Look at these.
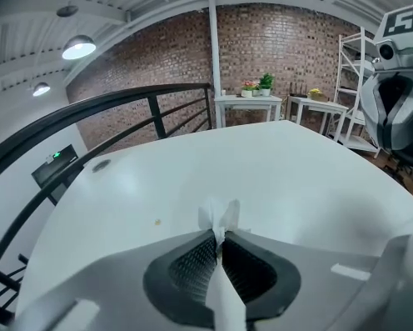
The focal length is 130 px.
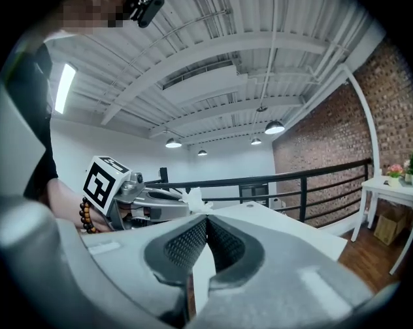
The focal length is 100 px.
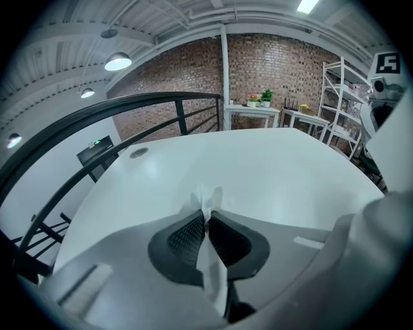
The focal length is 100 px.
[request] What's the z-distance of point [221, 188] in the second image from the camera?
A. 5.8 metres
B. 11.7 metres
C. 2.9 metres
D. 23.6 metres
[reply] A
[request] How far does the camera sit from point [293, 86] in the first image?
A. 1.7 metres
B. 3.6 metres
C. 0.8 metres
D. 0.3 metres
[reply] A
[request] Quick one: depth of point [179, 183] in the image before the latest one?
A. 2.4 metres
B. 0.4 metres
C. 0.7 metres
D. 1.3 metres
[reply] D
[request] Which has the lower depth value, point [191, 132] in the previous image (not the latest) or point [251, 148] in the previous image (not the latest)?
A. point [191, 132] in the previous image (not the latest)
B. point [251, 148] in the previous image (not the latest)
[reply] A
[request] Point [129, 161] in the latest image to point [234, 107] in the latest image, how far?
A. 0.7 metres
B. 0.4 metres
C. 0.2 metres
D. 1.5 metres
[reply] D
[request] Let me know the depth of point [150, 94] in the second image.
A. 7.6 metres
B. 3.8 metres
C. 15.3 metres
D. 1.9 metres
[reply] D
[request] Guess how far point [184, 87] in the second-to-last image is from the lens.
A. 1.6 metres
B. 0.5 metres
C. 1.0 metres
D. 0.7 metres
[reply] A
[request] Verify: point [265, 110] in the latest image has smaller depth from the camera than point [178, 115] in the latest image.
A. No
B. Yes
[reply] A
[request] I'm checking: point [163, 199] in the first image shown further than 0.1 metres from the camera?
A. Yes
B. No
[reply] A
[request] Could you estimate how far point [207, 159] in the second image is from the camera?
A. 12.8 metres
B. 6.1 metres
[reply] B
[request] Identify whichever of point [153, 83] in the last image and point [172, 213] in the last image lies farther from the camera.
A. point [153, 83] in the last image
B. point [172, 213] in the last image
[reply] A
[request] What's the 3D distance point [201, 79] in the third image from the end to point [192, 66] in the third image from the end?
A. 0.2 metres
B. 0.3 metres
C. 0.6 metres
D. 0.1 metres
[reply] B
